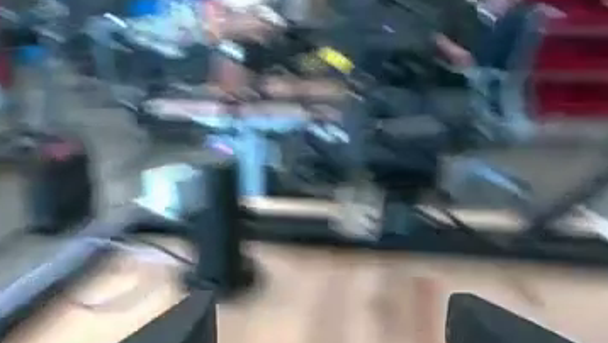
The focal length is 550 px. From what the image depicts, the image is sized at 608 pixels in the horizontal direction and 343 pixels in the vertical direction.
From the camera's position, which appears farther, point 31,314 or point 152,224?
point 152,224

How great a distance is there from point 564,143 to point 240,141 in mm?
2667

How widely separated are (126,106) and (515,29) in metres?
2.98

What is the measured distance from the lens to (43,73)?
4541 mm

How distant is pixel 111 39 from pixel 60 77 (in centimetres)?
55.5

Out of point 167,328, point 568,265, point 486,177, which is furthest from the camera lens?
point 486,177

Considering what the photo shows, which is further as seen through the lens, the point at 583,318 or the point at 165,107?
the point at 165,107

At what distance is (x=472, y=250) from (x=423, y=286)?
0.11m

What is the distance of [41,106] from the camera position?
4.51 metres

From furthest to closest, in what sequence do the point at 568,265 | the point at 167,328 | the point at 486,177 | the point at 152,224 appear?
1. the point at 486,177
2. the point at 152,224
3. the point at 568,265
4. the point at 167,328

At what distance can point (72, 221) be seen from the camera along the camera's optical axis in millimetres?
2888

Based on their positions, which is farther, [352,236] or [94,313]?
[352,236]

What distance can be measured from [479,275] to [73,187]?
269.5 centimetres

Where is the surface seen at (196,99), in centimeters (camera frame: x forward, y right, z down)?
(231.3, -45.3, -29.7)

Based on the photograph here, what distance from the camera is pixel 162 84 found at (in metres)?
4.26

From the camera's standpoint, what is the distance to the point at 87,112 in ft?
15.17

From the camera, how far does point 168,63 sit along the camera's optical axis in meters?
4.17

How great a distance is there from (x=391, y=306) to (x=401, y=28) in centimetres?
28.1

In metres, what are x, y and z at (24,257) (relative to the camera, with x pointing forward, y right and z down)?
(2.506, -1.322, 0.405)

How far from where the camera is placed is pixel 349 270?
64.9 cm

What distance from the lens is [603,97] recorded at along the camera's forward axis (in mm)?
3817

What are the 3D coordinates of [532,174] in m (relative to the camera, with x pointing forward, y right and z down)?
(3.349, 1.356, 0.023)

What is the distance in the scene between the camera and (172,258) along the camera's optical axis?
66.5 centimetres
